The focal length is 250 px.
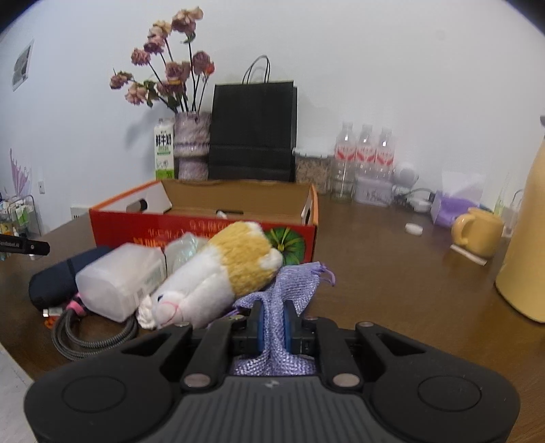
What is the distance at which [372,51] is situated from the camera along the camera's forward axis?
59.4 cm

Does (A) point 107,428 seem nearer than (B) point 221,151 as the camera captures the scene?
Yes

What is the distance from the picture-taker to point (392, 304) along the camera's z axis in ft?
0.883

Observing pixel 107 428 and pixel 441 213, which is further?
pixel 441 213

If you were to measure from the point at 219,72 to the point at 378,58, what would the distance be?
544 mm

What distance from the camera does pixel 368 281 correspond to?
314mm

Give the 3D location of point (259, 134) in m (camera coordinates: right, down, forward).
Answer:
(-0.040, -0.328, 0.691)

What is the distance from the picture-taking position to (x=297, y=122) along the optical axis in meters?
0.756

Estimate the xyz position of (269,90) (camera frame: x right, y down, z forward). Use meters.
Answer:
(-0.011, -0.449, 0.633)

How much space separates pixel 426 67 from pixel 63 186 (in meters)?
1.839

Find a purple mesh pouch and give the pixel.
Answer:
(296, 283)

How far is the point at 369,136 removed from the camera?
70.9cm

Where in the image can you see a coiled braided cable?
[92,337]

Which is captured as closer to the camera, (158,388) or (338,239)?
(158,388)

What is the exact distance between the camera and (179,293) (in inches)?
7.42

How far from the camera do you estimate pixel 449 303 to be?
0.872 feet

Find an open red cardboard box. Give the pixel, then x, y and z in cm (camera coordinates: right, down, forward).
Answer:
(204,222), at (-8.0, -2.8, 28.9)

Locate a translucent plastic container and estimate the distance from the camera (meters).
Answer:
(119, 283), 0.195 meters

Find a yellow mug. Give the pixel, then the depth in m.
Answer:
(477, 235), 0.398 m

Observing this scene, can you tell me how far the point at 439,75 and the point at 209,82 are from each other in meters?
0.807

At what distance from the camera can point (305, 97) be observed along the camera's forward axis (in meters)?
0.715

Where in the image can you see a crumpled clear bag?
[184,249]

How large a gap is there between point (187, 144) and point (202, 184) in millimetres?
323
